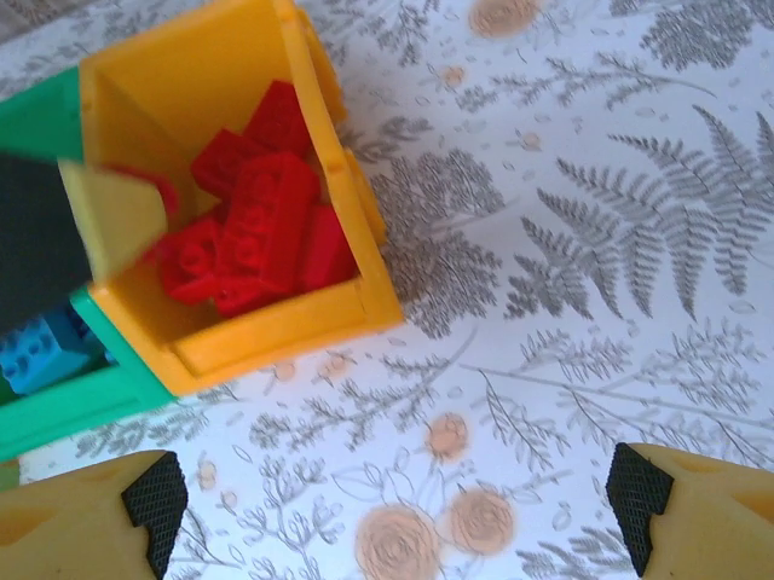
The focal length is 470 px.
[request] Looking at the image, how far left or right of the fingertips is the green bin seen at x=73, y=405? Answer in a sentence.
[reply] Compared with the fingertips, the green bin seen at x=73, y=405 sits off to the side by 15.9 cm to the left.
[request] Along the viewing direction, how far away is the green bin seen at x=73, y=405? Answer in a sentence.
[reply] The distance from the camera to the green bin seen at x=73, y=405 comes out to 23.4 cm.
